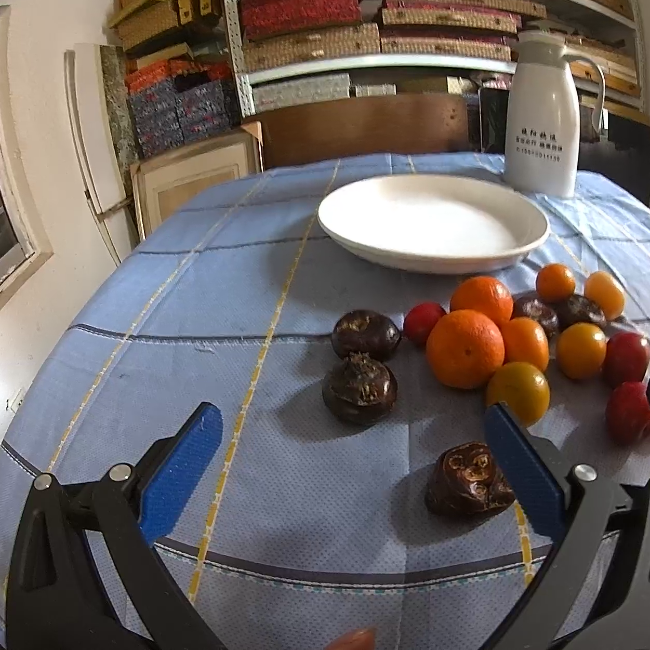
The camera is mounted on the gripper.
**Were the photo printed and hung upside down on a wall, which of the chestnut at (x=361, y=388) or the jug would be seen nearer the floor?**
the jug

**To push the big orange at (x=465, y=346) away from the chestnut, should I put my hand on the left or right side of the big orange at (x=465, y=346), as seen from the camera?**
left

**If you widened the canvas to add room next to the chestnut on the side away from the big orange at (x=465, y=346), which edge would you extend, left or right?**
left

**Which side of centre would the jug appear on in a copy of this photo wrongly mirrored left-to-right twice, left or right?**
right

**Suppose the jug were placed in the chestnut's spot. Would it appear larger in the camera image than it does now?**
yes

**Suppose the lens is sharp at the distance of the jug. Is the chestnut blurry from being in front of the focus or behind the focus?**
in front of the focus

